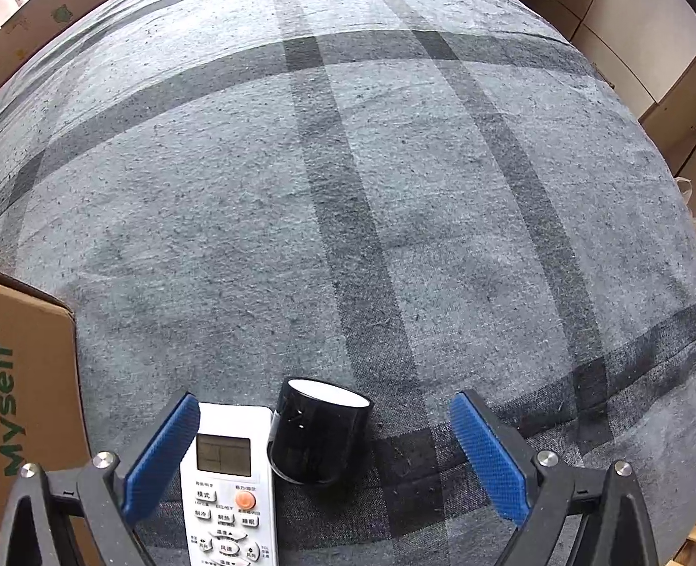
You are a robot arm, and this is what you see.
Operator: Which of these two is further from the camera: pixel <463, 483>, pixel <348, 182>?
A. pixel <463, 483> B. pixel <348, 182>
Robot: B. pixel <348, 182>
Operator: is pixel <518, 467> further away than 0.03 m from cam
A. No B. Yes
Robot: B. Yes
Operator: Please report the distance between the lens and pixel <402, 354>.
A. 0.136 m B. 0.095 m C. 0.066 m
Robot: A. 0.136 m
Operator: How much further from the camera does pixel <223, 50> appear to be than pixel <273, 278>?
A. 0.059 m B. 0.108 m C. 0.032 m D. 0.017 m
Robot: A. 0.059 m
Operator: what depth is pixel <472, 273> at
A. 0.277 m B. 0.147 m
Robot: B. 0.147 m
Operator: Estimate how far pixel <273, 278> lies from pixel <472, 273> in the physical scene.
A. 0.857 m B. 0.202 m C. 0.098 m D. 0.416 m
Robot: C. 0.098 m
